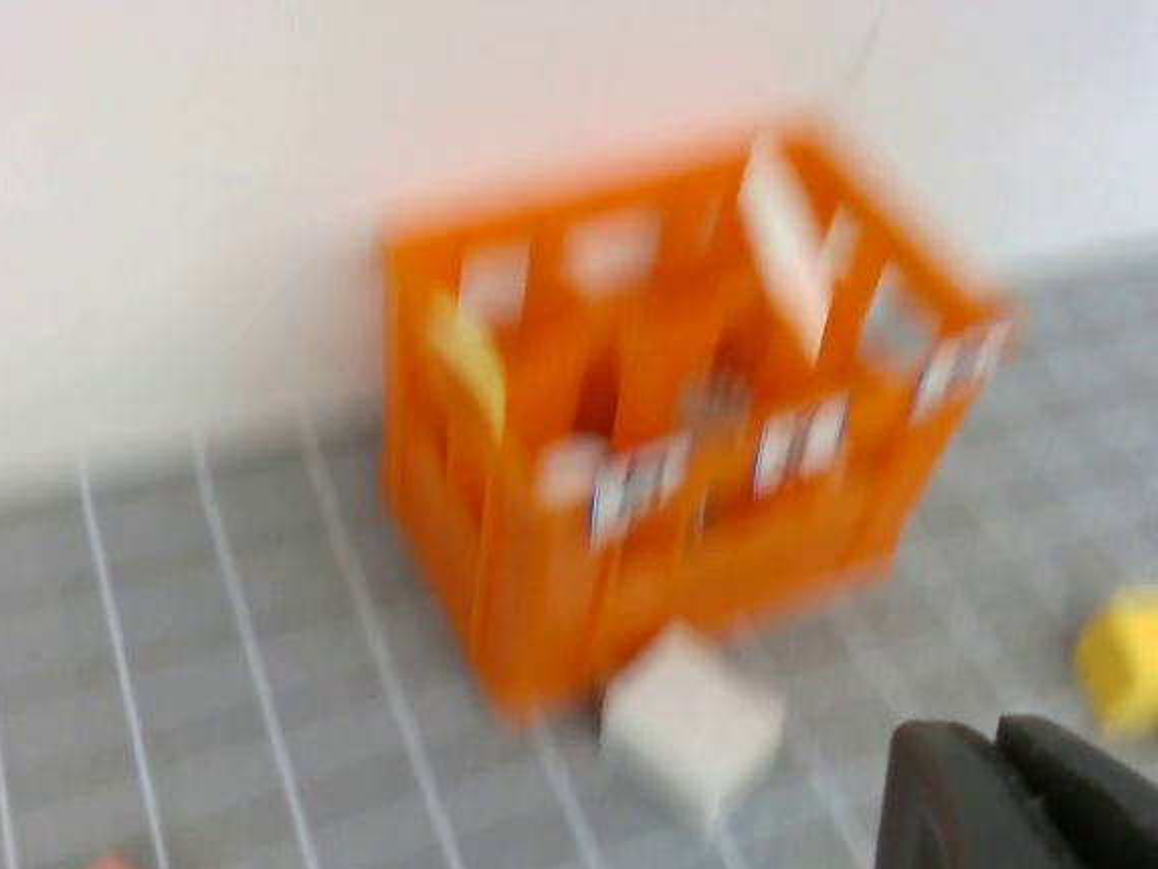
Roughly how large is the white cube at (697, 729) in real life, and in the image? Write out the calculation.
Physical span ≈ 6.4 cm
Edge pixels: (626, 669), (755, 778)
Span in pixels = √((755 − 626)² + (778 − 669)²) = 169 px
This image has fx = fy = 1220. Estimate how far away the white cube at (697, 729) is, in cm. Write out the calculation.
Distance from the camera = focal length × physical span / span in pixels = 1220 × 6.4 / 169 = 46.2 cm
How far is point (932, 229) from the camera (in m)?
0.64
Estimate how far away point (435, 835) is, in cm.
45.5
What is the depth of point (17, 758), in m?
0.46
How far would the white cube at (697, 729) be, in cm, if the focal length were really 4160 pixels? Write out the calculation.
Distance from the camera = focal length × physical span / span in pixels = 4160 × 6.4 / 169 = 157.5 cm
